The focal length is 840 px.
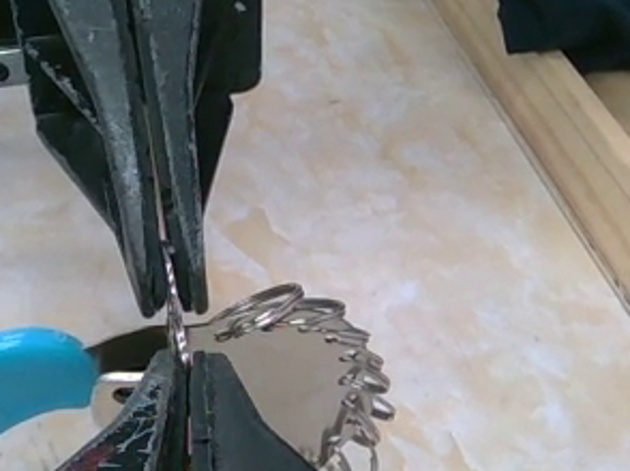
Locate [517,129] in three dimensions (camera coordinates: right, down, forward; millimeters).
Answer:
(123, -65, 537)

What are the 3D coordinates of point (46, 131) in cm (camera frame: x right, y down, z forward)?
(-6.7, -2.6, 20.4)

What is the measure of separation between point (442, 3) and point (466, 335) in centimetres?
30.4

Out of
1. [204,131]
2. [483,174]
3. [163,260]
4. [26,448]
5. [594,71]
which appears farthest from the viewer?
[594,71]

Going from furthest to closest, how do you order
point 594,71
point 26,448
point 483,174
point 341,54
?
point 594,71 > point 341,54 > point 483,174 > point 26,448

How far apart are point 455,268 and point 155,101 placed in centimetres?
29.9

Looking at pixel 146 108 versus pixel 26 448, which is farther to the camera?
pixel 26 448

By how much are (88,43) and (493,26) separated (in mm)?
438

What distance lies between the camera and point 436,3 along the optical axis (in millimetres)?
632

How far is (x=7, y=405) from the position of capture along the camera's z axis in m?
0.156

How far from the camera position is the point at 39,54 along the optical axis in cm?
19.3

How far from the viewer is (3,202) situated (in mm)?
401

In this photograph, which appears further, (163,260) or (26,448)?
(26,448)

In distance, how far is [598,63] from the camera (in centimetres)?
54.2

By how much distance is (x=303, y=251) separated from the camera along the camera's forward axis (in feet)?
1.391

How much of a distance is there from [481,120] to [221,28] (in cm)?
36.3

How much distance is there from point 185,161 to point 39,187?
0.279 metres

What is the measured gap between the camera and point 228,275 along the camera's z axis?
40.0cm

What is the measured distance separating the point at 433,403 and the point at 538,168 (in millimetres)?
199

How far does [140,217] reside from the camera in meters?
0.156

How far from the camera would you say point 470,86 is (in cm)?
57.1

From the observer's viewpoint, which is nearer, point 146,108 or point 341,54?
point 146,108

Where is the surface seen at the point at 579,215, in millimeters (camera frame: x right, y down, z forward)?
(144, -11, 481)
